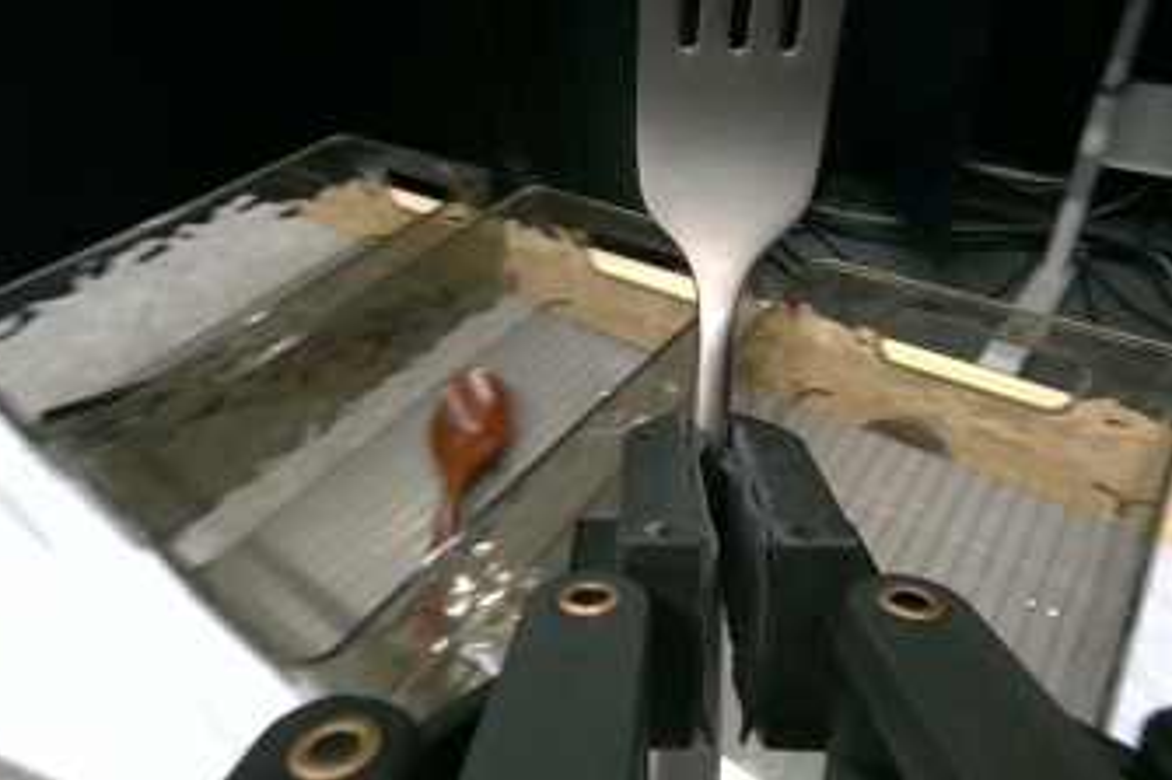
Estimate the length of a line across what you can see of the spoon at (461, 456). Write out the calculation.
Actual size: about 2.9 cm
Edges: (435, 456), (495, 456)
Size in the image = 495 - 435 = 60 px
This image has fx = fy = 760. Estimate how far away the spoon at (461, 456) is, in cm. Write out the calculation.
Distance from the camera = focal length * actual size / size in the image = 760 * 2.9 / 60 = 36.7 cm
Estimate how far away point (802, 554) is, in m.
0.07
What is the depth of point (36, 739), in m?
0.29
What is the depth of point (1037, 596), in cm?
29.0
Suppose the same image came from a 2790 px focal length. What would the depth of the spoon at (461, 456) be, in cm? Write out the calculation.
Distance from the camera = focal length * actual size / size in the image = 2790 * 2.9 / 60 = 134.8 cm
